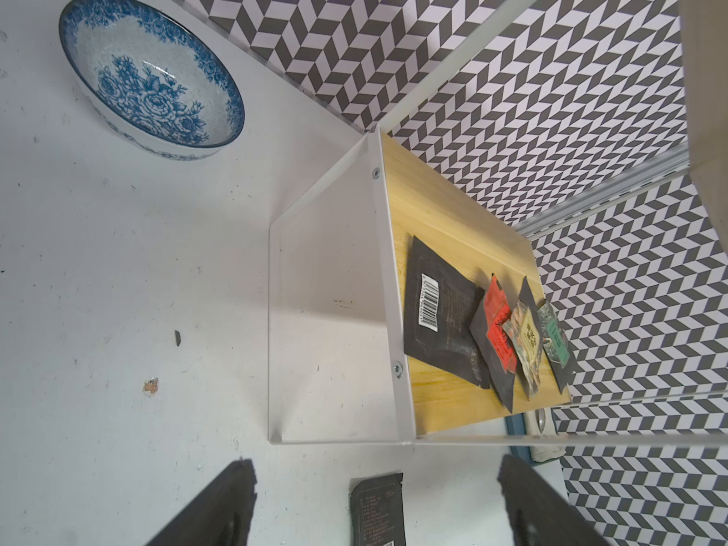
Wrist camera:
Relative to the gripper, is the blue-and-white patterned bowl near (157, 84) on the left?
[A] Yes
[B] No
[A] Yes
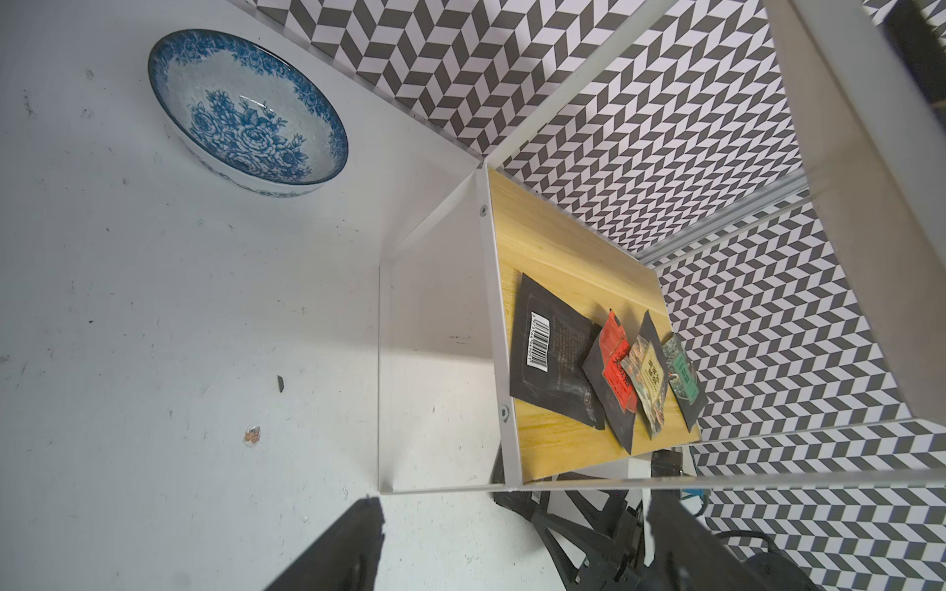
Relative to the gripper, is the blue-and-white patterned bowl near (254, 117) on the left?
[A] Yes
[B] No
[A] Yes
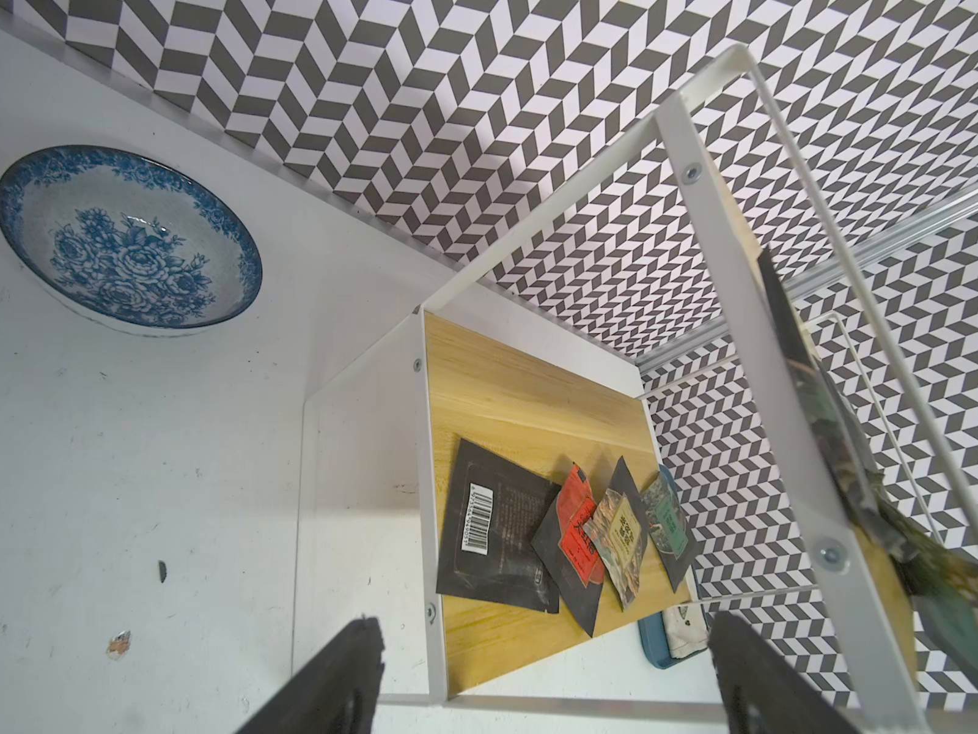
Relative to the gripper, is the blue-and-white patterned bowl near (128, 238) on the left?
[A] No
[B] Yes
[B] Yes
